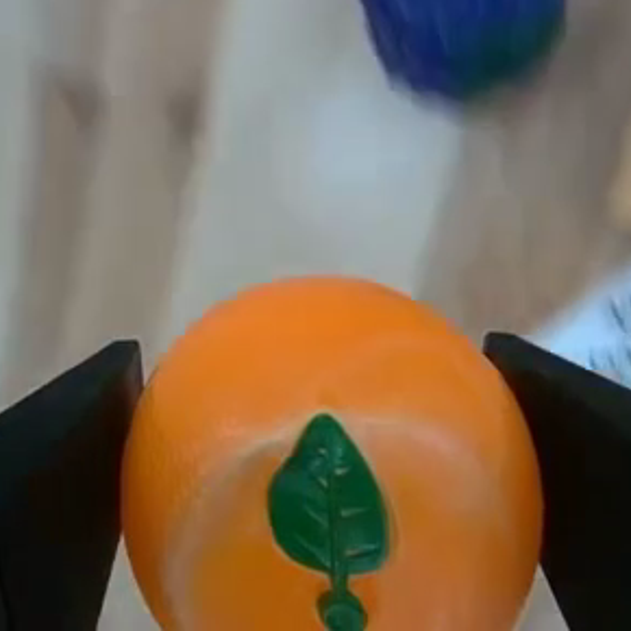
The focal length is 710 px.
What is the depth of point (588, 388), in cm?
8.4
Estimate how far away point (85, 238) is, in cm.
27.8
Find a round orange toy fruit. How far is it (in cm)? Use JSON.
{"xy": [336, 468], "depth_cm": 7.2}
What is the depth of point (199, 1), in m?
0.24
